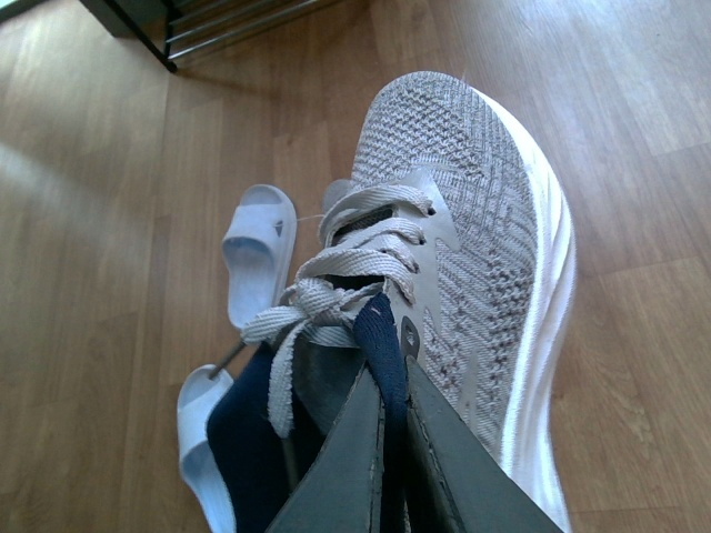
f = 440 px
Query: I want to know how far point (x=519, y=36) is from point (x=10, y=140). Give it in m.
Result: It's about 1.188 metres.
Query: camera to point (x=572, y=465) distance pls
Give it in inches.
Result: Its depth is about 18.7 inches.
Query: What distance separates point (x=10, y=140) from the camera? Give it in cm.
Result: 109.1 centimetres or so.
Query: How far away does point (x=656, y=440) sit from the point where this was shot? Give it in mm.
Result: The camera is 461 millimetres from point (x=656, y=440).
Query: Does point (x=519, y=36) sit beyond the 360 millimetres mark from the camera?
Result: Yes
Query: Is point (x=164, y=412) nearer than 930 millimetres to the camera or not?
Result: Yes
